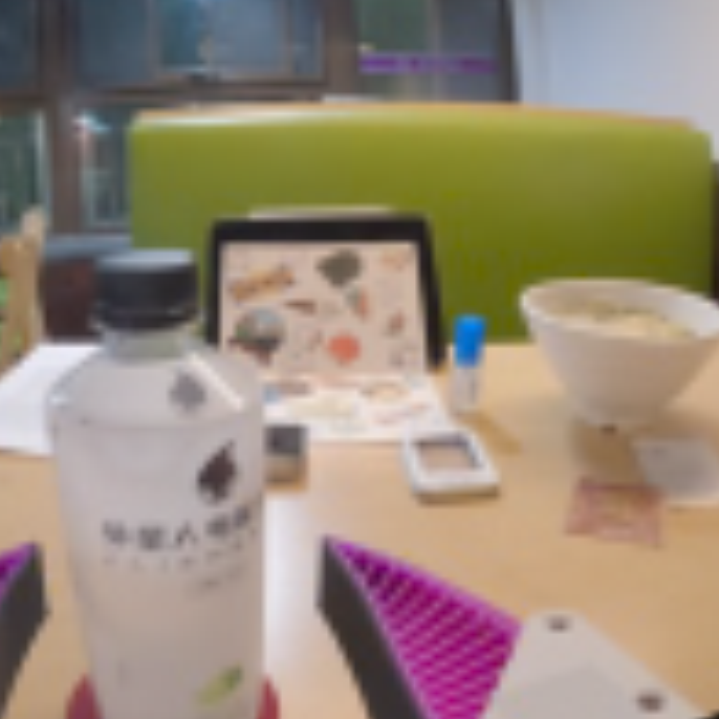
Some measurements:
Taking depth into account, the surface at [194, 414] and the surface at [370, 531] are 26.1 cm apart.
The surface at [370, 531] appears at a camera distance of 39.8 cm.
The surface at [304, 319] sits 67.5 cm from the camera.
